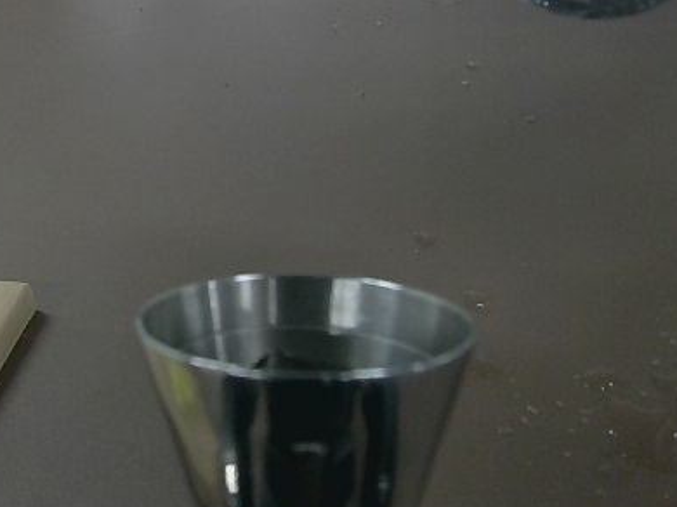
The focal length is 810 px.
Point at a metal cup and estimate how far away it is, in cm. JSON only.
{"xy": [308, 389], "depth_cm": 9.4}
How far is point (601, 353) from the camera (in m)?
0.327
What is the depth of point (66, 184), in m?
0.474
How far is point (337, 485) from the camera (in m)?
0.100
